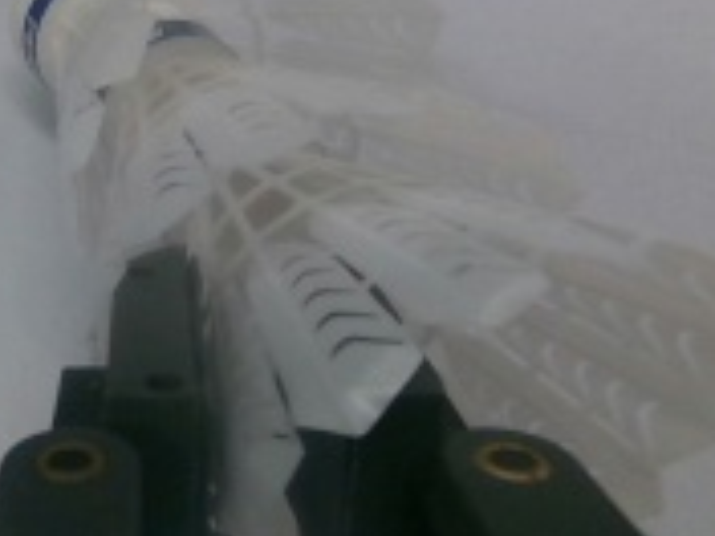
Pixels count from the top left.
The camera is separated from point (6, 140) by 16 centimetres.
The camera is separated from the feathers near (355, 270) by 9 centimetres.
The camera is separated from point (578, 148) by 17 centimetres.
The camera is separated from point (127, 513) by 6 centimetres.
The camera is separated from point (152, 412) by 7 centimetres.
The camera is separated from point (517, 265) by 11 centimetres.
